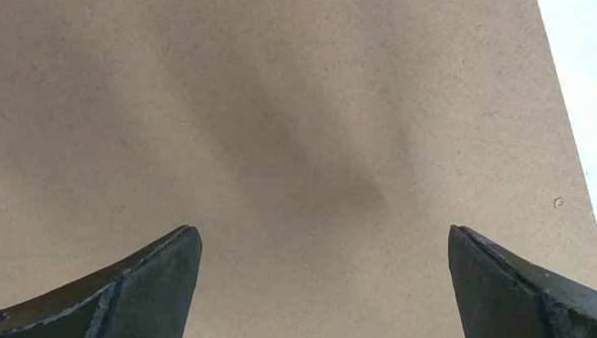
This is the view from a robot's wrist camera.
### Can you measure pixel (505, 245) to pixel (518, 94) in m?
0.070

### Can you measure pixel (271, 17) to pixel (255, 148) in m?
0.050

### Can you measure pixel (122, 312) to pixel (211, 198) in m?
0.091

### Please tell me the depth of pixel (211, 198) as seen from the camera. Answer in m.
0.183

### Need the farther of pixel (122, 312) and pixel (232, 167) from the camera.
pixel (232, 167)

